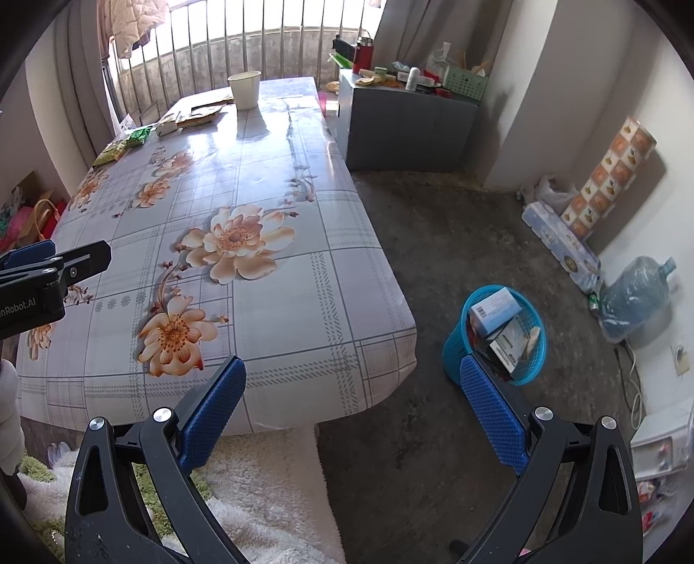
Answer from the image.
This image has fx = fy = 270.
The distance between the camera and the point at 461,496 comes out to 50 centimeters.
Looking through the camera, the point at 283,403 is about 19 centimeters away.
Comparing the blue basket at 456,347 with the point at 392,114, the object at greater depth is the point at 392,114.
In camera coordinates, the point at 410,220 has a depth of 97 centimeters.
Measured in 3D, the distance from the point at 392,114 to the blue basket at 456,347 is 87 centimeters.
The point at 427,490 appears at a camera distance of 51 centimeters.
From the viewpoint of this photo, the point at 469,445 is 58 centimeters away.
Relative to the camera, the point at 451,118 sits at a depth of 91 centimeters.
